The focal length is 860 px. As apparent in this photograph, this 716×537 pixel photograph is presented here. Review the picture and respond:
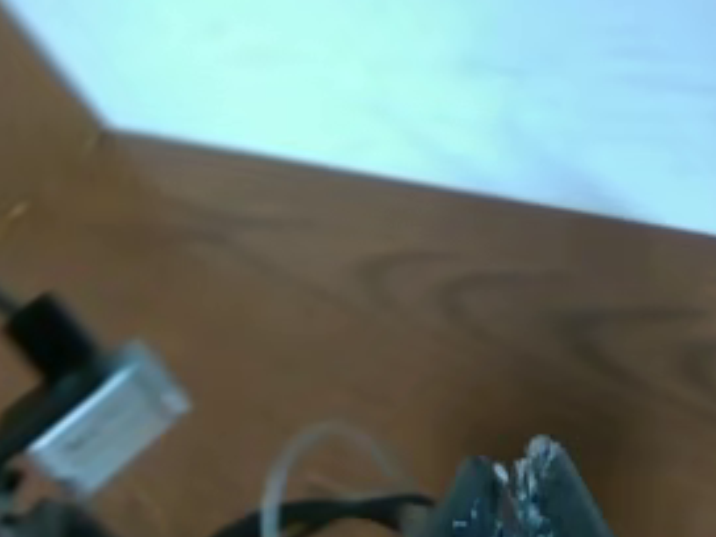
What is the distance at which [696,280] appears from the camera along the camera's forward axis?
0.580m

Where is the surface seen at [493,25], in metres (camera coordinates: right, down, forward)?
(0.092, -0.165, 0.565)

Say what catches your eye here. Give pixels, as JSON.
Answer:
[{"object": "cables", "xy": [301, 527]}]

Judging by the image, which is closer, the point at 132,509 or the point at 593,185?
the point at 593,185

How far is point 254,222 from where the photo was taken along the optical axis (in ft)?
2.803

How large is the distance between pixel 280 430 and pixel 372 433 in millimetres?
79

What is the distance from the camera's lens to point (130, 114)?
3.463ft

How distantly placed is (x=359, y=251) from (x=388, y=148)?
9.7cm

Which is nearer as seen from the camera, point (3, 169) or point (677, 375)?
point (677, 375)

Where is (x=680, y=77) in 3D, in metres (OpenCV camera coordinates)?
(0.200, -0.118, 0.502)

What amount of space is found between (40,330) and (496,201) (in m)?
0.481

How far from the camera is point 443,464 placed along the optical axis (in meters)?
0.580

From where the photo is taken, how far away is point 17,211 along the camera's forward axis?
1.066m

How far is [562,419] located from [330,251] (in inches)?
11.57

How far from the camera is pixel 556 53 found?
0.552m

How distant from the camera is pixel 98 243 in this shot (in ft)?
3.108

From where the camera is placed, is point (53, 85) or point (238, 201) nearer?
point (238, 201)

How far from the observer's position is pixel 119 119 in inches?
42.70
